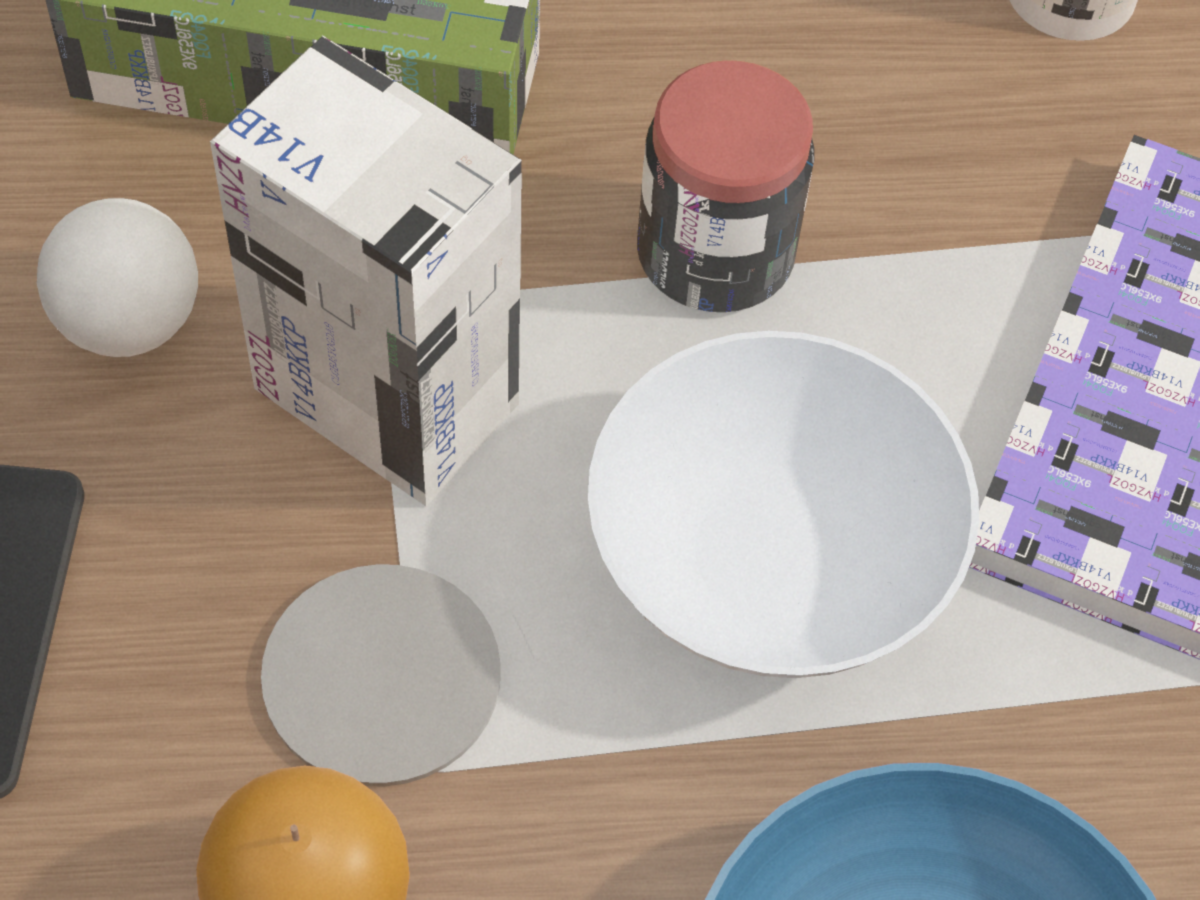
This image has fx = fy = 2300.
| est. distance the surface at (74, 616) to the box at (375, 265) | 215 mm |
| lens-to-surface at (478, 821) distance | 891 mm |
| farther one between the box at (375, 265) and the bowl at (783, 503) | the bowl |
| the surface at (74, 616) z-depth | 928 mm |
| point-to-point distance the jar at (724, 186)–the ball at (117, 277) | 250 mm |
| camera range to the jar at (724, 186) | 930 mm |
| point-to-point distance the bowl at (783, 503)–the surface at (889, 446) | 50 mm |
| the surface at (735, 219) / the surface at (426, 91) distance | 159 mm |
